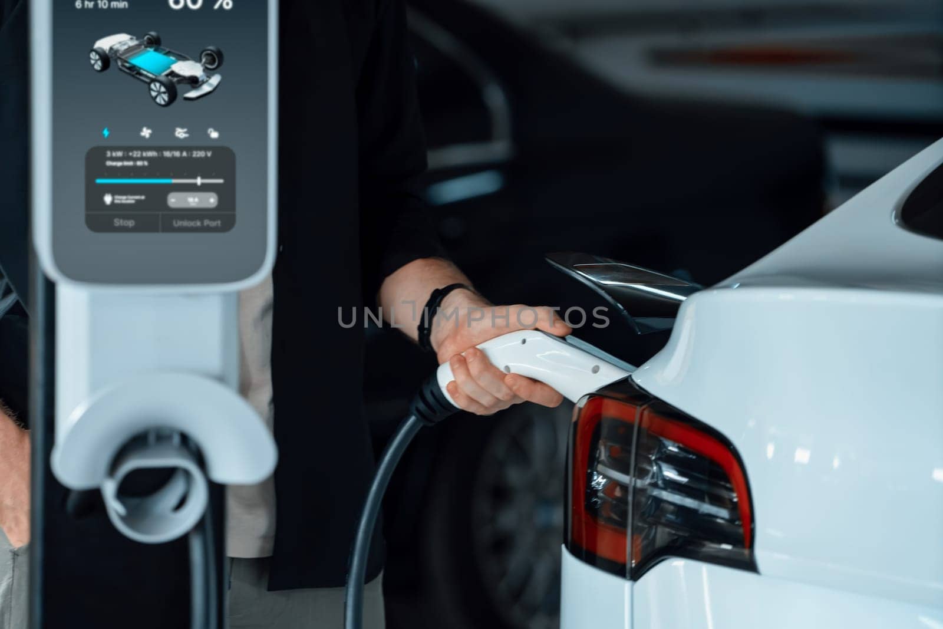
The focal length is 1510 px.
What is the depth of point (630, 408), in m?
1.317
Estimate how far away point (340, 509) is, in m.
1.745
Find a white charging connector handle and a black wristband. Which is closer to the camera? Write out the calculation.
White charging connector handle: at (545, 364), depth ≈ 146.6 cm
Black wristband: at (432, 313), depth ≈ 172.1 cm
Comparison: 146.6 < 172.1
Closer: white charging connector handle
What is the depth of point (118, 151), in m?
1.078
